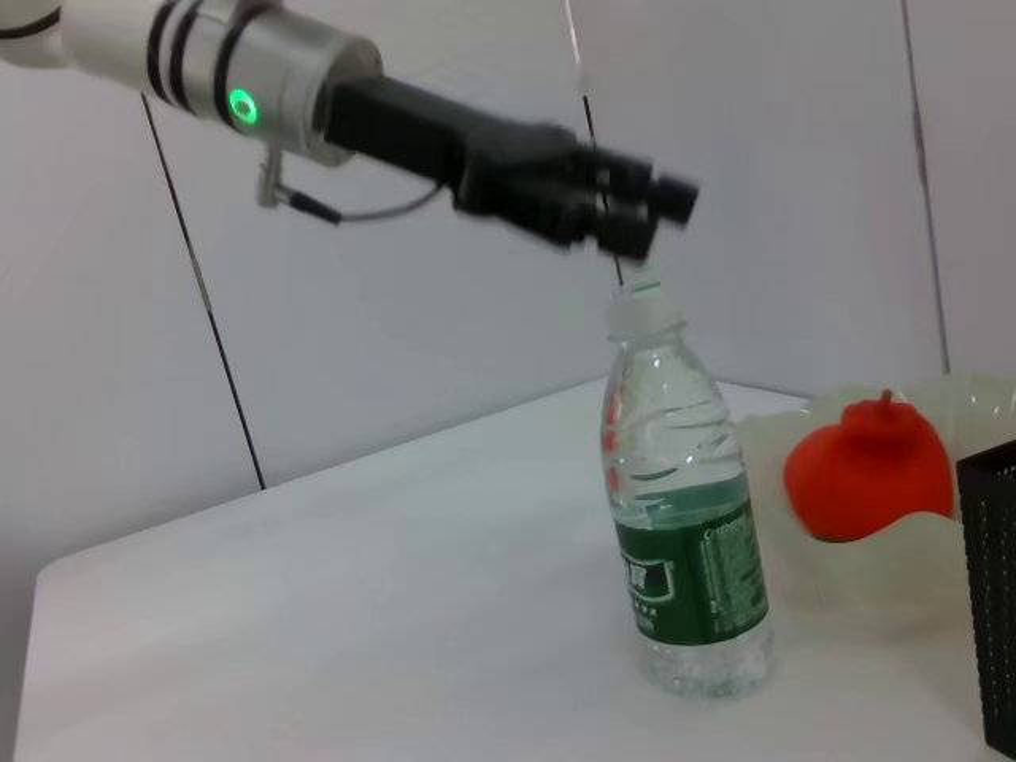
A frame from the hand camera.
how wide the bottle is? (in centimeters) Number only.
=> 5.9
What size is the bottle along its longest edge? (in centimeters) Number only.
=> 17.8
